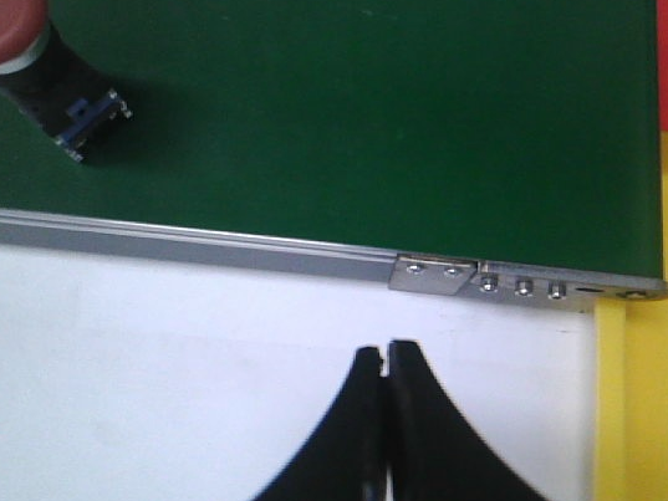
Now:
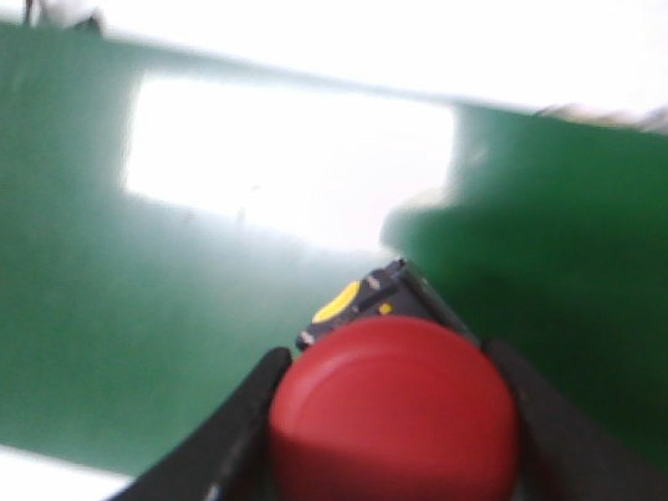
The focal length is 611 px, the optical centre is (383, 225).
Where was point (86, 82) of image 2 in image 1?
out of view
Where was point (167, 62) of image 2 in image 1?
out of view
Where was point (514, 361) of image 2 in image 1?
on the gripper
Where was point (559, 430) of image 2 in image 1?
on the gripper
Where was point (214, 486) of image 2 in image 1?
on the gripper
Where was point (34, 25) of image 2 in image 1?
out of view
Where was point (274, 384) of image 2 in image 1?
on the gripper
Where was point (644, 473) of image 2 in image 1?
on the gripper
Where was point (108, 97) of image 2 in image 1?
out of view
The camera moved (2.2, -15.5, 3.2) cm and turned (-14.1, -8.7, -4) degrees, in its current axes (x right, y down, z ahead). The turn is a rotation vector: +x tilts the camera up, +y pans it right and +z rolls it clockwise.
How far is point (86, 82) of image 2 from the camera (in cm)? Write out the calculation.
Same point in image 1: out of view, so can't triangulate
Estimated depth ≈ 21.7 cm
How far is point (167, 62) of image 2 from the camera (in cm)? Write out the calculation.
Same point in image 1: out of view, so can't triangulate
Estimated depth ≈ 21.4 cm
